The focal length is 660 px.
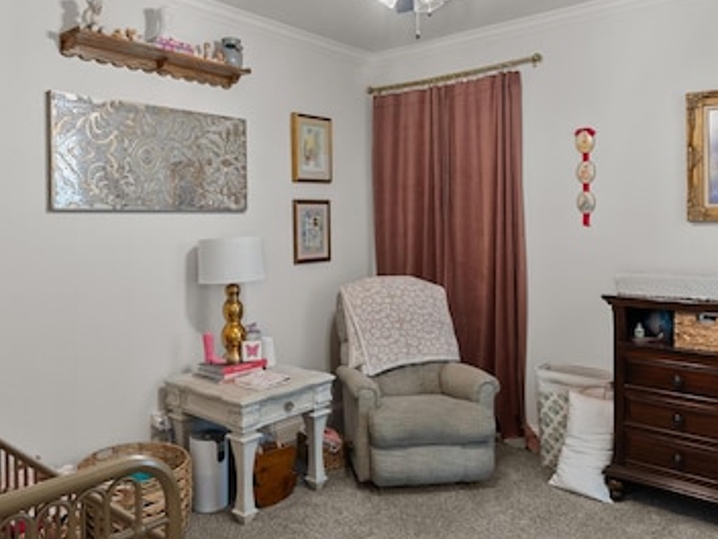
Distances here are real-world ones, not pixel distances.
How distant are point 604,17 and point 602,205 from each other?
103cm

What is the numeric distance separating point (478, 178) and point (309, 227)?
43.5 inches

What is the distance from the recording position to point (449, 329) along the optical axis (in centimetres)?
404

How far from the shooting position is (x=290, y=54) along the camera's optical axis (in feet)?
13.3

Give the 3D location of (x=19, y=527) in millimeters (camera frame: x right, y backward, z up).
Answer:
(-1242, -2306, -942)

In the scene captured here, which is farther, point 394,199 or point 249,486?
point 394,199

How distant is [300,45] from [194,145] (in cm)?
112

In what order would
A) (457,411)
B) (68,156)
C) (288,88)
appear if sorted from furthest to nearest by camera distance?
1. (288,88)
2. (457,411)
3. (68,156)

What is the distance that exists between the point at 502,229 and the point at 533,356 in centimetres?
79

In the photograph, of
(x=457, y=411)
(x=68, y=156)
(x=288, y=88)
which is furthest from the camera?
(x=288, y=88)

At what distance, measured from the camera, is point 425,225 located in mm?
4400

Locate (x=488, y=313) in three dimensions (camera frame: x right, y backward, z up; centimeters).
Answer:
(80, -418, -27)

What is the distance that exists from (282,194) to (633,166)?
199 centimetres

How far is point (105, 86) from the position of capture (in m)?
3.05

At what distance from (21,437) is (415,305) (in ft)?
7.39

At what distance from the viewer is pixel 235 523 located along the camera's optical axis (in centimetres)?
301

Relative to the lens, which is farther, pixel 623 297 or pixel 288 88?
pixel 288 88

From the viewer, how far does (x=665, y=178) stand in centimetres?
362

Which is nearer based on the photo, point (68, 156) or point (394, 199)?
point (68, 156)

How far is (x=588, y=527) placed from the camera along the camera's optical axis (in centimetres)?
304

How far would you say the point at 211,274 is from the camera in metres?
3.28

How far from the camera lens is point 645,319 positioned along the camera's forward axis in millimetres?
3442

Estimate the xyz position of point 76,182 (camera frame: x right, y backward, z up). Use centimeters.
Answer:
(-131, -293, 40)
